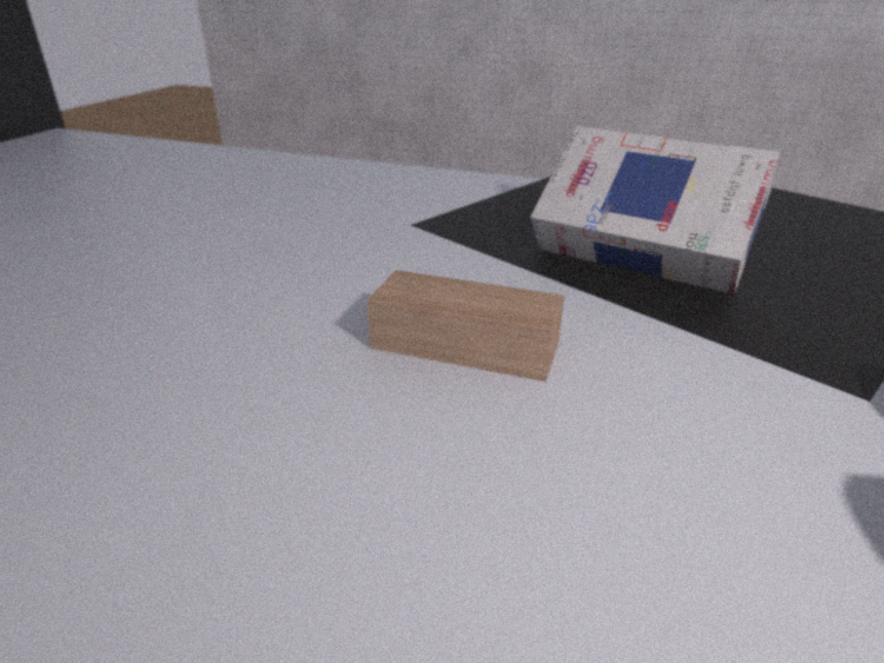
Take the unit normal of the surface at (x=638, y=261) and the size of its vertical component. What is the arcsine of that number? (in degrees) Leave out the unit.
34
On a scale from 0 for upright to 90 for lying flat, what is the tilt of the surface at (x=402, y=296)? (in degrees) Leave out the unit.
90
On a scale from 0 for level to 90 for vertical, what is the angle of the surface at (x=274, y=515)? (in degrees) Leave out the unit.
0
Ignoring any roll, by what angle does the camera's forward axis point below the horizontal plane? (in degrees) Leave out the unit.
31
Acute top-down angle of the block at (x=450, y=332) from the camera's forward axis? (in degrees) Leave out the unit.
71
